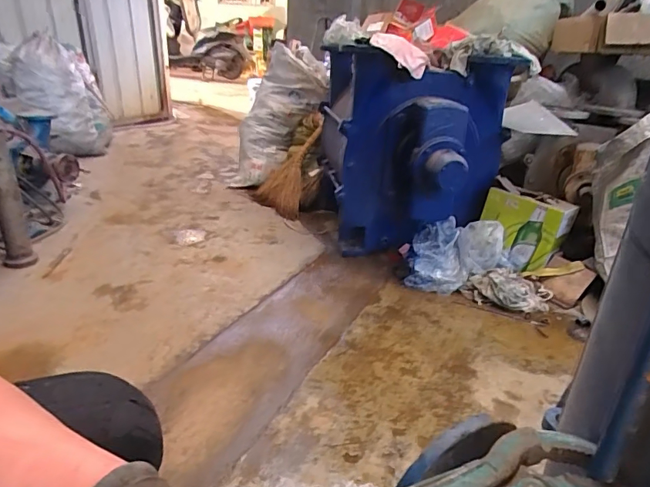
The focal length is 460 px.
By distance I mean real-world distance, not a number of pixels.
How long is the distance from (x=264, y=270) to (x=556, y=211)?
1.056 m

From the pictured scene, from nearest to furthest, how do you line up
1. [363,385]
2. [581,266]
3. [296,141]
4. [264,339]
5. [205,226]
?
[363,385] < [264,339] < [581,266] < [205,226] < [296,141]

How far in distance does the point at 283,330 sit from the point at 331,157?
0.874 m

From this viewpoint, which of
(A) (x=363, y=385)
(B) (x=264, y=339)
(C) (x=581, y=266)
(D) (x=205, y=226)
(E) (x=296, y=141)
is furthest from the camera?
(E) (x=296, y=141)

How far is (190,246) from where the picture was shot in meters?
1.816

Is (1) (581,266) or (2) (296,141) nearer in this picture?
(1) (581,266)

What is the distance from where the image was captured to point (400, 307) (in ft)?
4.788

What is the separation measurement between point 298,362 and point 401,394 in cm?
27.6

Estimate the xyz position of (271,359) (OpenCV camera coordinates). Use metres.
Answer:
(-0.137, 0.304, 1.193)

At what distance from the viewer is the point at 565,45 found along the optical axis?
2.269 metres

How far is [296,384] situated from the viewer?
1.107 meters

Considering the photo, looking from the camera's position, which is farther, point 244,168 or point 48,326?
point 244,168

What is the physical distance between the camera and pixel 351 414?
1.025 m

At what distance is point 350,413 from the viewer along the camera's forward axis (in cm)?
103.2

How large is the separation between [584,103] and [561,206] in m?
0.662

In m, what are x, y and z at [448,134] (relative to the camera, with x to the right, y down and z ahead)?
(0.410, -0.358, 1.512)

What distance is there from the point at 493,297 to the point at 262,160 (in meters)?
1.397

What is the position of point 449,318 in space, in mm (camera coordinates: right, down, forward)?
(399, 240, 1432)

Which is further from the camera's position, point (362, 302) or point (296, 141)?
point (296, 141)

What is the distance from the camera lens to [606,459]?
26.7 cm

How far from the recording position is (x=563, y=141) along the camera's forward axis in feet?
6.229

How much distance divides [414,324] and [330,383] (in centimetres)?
37.3

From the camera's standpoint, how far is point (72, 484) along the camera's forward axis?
0.948 feet
